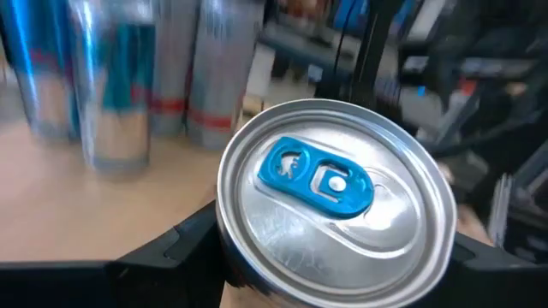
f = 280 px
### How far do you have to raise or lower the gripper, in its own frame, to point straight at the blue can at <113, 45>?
You'd move 6.2 cm up.

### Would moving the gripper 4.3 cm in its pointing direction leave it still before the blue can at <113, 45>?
yes

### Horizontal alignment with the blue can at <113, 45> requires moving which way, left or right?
Looks like left.

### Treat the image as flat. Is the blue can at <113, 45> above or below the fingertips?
The blue can at <113, 45> appears above the fingertips in the image.

